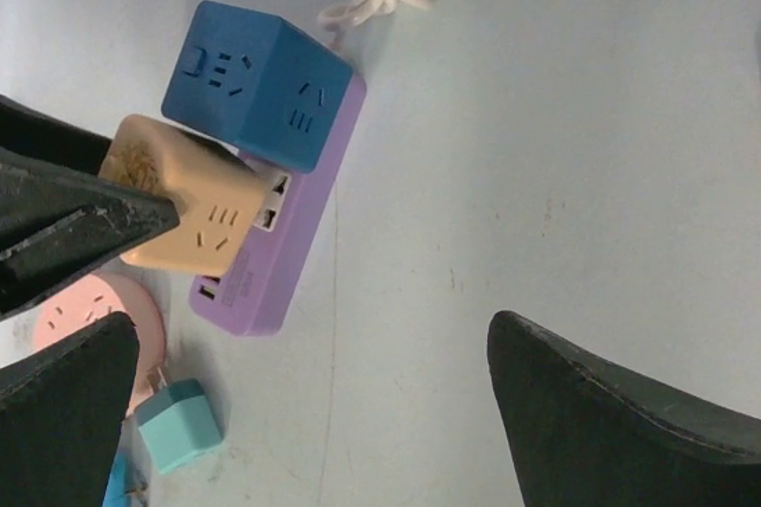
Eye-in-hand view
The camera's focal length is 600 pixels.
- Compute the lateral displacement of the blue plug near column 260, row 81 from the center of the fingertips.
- 22 millimetres left, approximately.
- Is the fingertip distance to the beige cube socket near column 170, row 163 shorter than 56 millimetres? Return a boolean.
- False
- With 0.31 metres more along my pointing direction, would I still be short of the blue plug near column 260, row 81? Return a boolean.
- False
